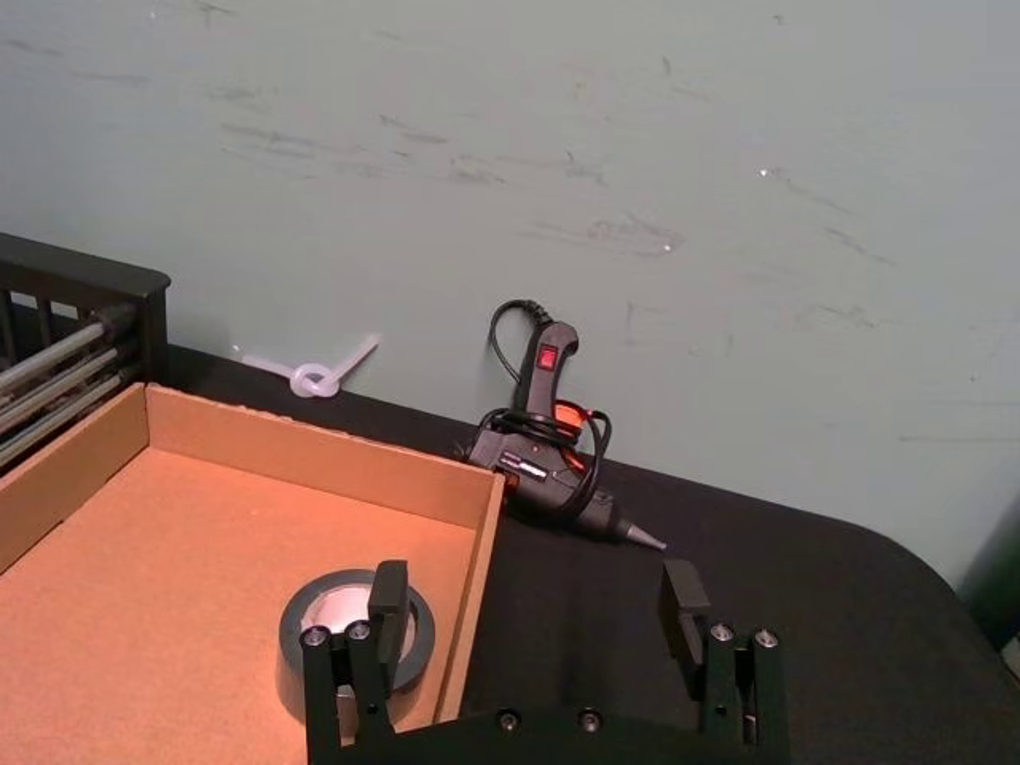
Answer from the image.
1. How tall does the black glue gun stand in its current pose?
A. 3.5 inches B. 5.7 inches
A
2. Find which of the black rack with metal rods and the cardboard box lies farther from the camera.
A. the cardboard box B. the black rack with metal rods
B
